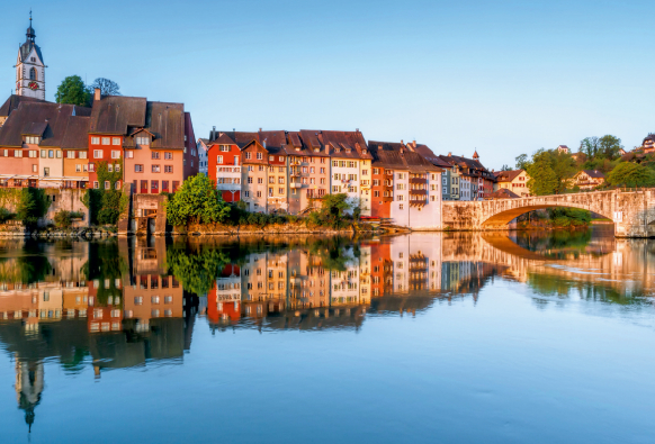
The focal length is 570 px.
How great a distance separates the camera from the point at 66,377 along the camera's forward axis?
9118 mm

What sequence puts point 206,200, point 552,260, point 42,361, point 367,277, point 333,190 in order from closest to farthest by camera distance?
1. point 42,361
2. point 367,277
3. point 552,260
4. point 206,200
5. point 333,190

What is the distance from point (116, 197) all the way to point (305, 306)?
1815 inches

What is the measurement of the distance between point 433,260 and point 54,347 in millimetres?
24306

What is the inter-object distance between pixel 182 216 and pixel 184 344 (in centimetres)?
4727

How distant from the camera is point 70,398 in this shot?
817 cm

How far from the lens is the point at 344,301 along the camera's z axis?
55.9ft

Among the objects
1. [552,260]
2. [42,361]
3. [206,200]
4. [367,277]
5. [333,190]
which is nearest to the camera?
[42,361]

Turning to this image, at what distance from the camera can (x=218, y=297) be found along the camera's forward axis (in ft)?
57.1

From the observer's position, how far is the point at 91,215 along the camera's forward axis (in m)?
56.3

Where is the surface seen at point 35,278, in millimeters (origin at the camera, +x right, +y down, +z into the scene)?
(-10985, 2114, 21315)

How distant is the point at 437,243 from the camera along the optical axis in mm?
50054

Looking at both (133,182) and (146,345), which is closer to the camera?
(146,345)

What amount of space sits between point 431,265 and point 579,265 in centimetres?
746

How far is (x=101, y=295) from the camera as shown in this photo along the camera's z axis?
17394 millimetres

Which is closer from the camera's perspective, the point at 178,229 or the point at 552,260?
the point at 552,260

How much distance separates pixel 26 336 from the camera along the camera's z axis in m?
11.9

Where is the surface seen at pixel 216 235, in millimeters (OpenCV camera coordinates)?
(-11297, 1371, 57778)

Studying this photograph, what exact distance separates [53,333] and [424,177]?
233 ft

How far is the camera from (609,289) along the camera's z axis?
64.8ft

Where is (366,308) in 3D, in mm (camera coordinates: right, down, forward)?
(1089, 2432, 15960)

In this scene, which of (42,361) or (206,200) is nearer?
(42,361)

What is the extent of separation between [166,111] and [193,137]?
13.8ft
